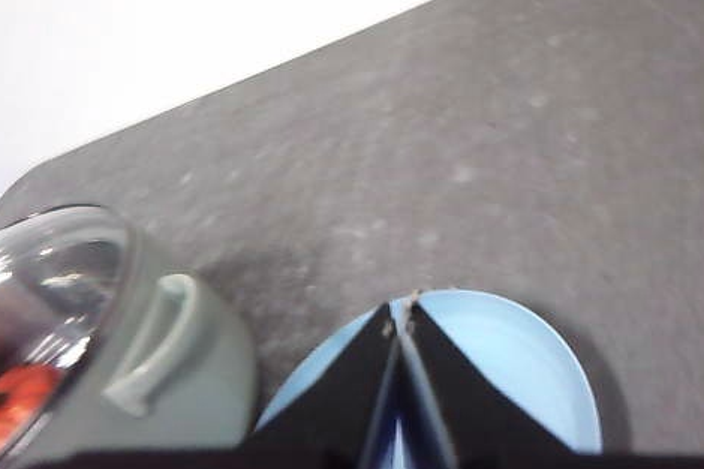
If air were blown at the orange pumpkin from the outside inward toward the photo's middle, which way would the orange pumpkin be pushed, right or left? Answer: Right
Sorting detections by x ascending, would the lid come before or after an object sitting exactly at the image centre? Answer: Before
If a gradient fades the image to black at its bottom edge, which of the lid or the orange pumpkin would be dimmed more? Answer: The orange pumpkin
